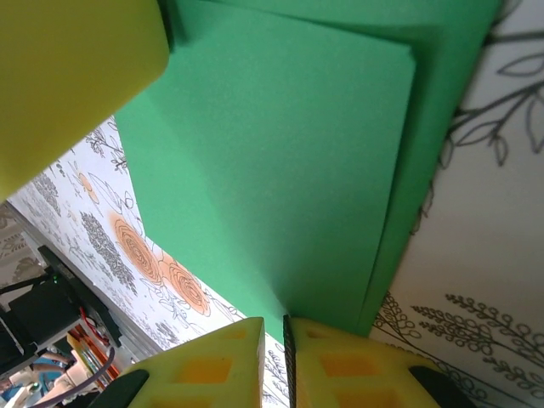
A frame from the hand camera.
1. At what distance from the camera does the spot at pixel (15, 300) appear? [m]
0.376 m
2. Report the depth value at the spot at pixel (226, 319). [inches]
5.0 in
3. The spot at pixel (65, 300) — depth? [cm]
39.4 cm
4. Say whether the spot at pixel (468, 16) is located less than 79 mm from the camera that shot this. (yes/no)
Yes
